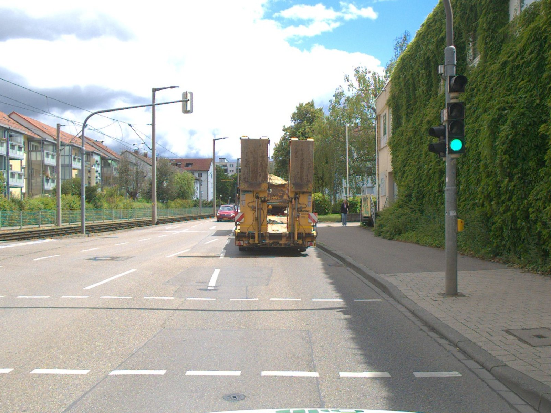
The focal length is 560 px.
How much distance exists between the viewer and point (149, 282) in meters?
11.4

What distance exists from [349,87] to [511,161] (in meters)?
41.3

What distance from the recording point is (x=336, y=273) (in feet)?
43.1

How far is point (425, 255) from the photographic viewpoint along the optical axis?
15375 millimetres

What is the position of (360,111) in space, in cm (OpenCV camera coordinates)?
(836, -891, 5452)

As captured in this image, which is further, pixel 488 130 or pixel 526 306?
pixel 488 130

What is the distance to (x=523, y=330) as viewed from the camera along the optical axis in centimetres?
656

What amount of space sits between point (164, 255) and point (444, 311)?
1147 centimetres

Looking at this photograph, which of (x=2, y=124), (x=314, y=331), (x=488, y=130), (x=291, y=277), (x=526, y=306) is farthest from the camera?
(x=2, y=124)

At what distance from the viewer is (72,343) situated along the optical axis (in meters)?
6.39

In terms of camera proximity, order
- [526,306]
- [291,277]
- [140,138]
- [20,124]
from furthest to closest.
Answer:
[20,124] > [140,138] > [291,277] > [526,306]

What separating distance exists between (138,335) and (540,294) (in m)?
6.22

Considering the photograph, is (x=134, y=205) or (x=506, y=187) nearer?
(x=506, y=187)

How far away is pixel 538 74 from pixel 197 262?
9.69m

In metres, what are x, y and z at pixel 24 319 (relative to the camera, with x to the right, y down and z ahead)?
(-3.40, 1.46, 7.65)

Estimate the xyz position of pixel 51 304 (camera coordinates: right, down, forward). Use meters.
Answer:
(-3.51, 1.47, 8.84)

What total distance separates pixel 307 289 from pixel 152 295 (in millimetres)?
2896

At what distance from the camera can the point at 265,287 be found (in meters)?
10.8

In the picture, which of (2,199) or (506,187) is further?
(2,199)

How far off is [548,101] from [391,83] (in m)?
20.6

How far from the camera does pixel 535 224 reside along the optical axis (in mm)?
11703

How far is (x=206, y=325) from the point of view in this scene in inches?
291

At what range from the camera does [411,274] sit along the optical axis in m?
11.6
